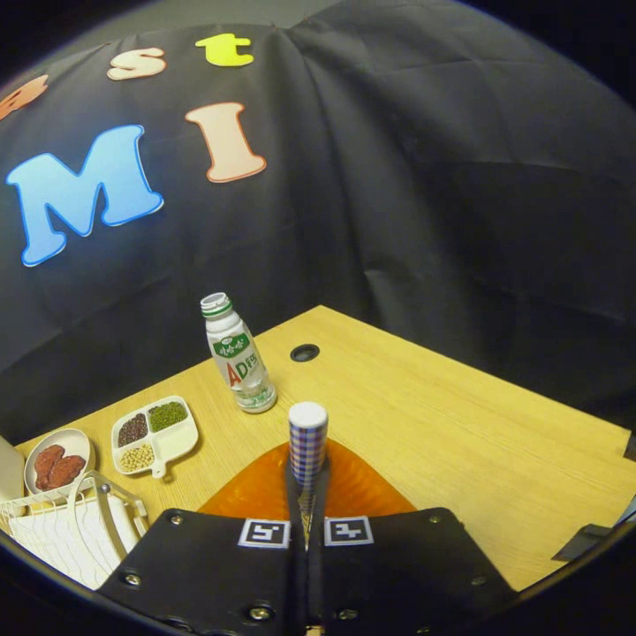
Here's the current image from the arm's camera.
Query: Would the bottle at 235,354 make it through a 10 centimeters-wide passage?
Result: yes
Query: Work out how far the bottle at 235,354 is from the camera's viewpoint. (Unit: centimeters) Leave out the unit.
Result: 36.0
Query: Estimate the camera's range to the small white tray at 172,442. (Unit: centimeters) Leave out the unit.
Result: 35.9
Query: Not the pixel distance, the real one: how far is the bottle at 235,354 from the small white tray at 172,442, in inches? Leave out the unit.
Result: 7.4
